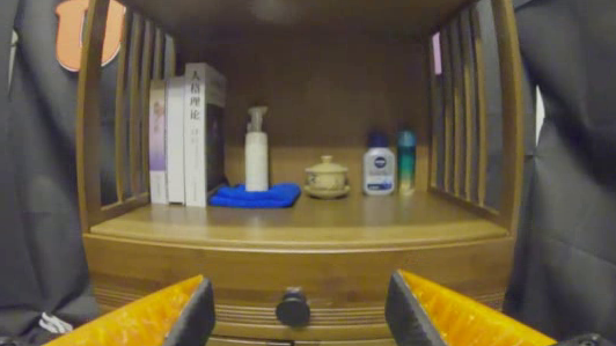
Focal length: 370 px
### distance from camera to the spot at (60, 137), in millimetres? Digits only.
1010

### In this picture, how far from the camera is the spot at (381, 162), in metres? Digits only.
0.710

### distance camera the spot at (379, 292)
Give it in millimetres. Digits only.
408

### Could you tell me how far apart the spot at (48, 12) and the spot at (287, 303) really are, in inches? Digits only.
51.6

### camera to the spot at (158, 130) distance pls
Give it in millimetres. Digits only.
592

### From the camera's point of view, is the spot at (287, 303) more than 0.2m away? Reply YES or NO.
YES

